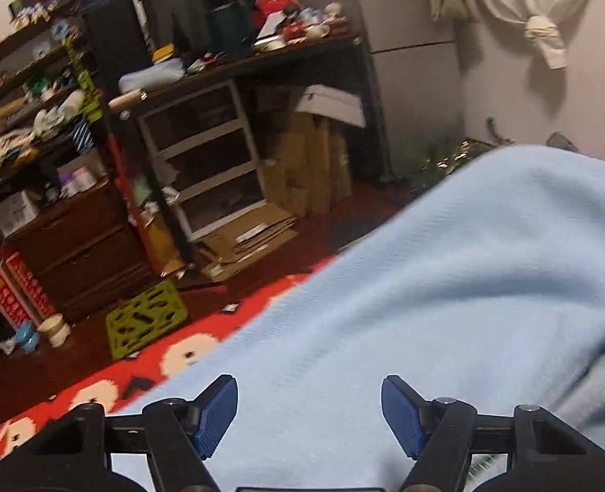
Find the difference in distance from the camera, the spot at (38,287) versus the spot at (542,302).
1.13 m.
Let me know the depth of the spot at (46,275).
1.36 m.
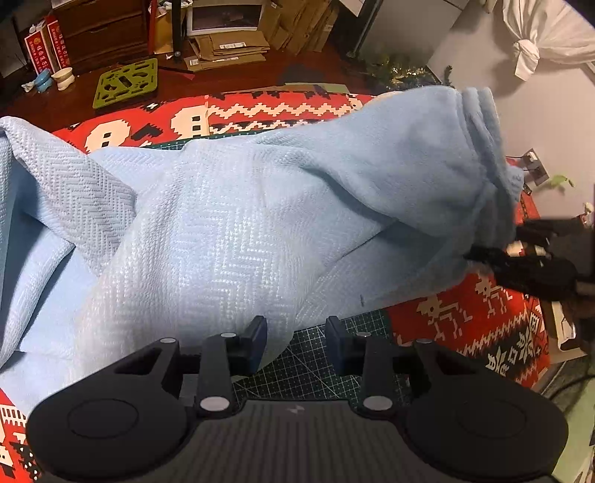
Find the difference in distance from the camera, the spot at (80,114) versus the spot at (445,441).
0.78 m.
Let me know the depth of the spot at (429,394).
0.06 m.
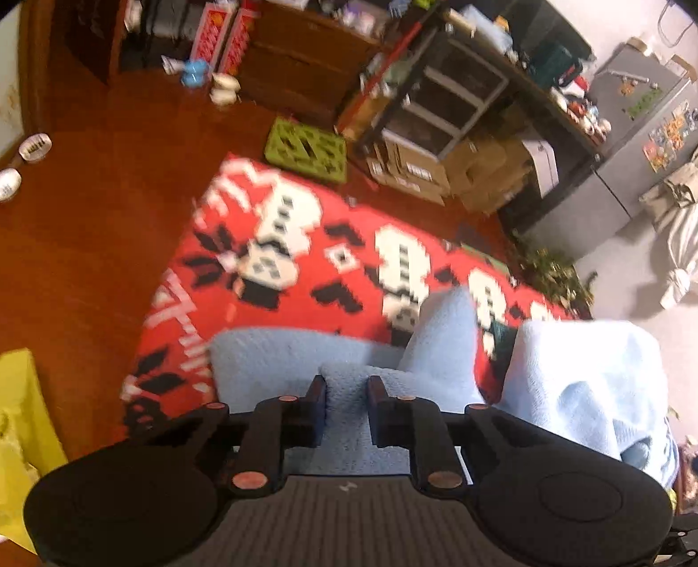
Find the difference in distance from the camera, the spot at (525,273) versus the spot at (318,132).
0.31 m.
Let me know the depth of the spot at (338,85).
1.26 m.
